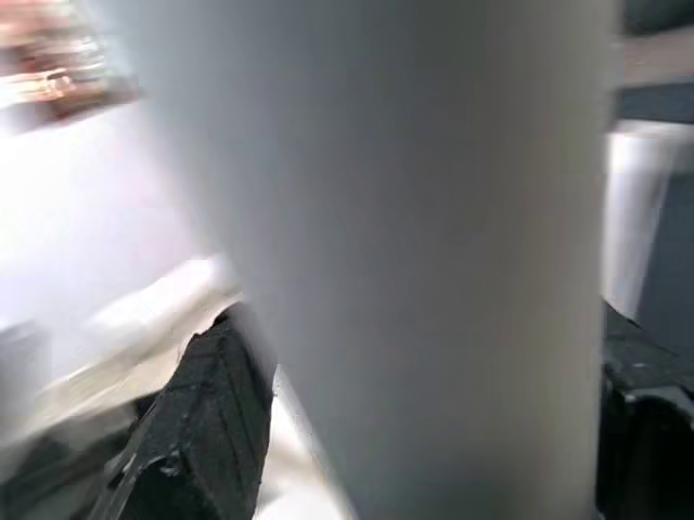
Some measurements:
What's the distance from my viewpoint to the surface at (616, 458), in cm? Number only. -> 6.2
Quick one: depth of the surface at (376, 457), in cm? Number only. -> 6.0
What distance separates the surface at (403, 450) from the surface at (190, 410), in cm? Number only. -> 3.1
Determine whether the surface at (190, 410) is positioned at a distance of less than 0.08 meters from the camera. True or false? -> True.
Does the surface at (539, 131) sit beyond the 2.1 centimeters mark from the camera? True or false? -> True.
